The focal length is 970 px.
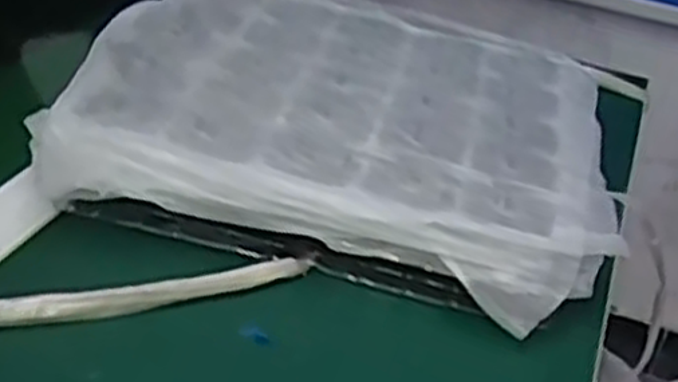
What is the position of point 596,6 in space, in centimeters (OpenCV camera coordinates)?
(26.8, -19.2, 99.4)

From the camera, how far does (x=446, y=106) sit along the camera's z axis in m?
0.56

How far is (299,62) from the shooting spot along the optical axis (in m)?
0.59

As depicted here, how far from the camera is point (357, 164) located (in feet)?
1.65

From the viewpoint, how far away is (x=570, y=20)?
3.399ft

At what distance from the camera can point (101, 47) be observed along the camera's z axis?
55.4cm

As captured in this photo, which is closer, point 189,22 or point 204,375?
point 204,375

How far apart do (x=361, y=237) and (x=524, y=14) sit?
65.0 cm

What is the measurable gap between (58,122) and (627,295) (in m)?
0.91

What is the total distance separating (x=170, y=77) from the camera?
1.806 feet

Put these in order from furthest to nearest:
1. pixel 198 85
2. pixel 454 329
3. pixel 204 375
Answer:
pixel 198 85
pixel 454 329
pixel 204 375

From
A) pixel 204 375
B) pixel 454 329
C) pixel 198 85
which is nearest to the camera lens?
pixel 204 375

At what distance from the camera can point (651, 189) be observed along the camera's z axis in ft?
3.75

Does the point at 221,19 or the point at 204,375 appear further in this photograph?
the point at 221,19

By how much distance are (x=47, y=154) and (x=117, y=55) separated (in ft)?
0.28

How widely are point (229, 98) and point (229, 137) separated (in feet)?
0.14

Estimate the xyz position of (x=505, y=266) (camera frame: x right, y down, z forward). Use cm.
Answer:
(8.1, 3.6, 46.7)

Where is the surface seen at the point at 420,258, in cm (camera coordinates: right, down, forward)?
(4.0, 3.3, 47.8)

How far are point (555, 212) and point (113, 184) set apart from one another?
221 mm

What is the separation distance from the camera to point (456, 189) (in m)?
0.49

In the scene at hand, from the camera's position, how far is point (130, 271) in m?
0.51

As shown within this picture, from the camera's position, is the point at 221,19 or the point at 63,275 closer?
the point at 63,275

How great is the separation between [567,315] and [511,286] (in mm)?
41
